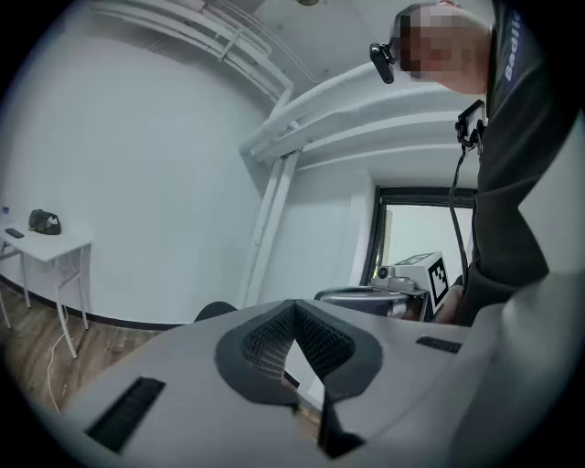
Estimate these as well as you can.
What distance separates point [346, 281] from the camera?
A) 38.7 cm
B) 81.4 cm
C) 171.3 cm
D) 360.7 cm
B) 81.4 cm
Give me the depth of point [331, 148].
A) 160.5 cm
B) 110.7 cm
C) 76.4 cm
B) 110.7 cm
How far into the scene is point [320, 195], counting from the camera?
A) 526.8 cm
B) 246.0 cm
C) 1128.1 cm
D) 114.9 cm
D) 114.9 cm
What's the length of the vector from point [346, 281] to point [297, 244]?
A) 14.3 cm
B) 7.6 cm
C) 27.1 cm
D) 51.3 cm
D) 51.3 cm
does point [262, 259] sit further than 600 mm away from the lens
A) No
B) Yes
B) Yes
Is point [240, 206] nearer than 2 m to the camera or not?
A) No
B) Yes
B) Yes
